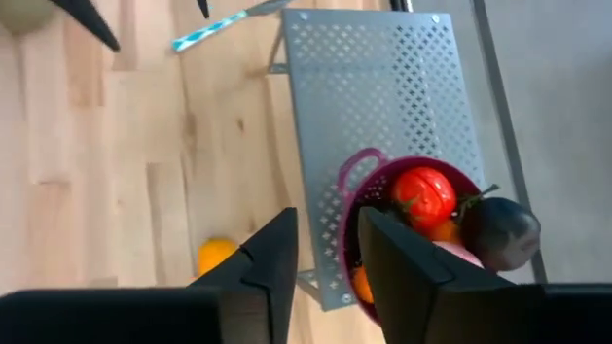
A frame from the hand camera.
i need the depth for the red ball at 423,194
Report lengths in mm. 263 mm.
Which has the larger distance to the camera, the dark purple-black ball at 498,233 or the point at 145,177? The point at 145,177.
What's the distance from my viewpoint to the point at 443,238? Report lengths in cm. 26.5 cm.
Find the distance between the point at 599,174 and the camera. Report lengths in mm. 1753 mm.
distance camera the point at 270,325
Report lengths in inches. 2.5 in.
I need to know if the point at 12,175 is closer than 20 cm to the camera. No.
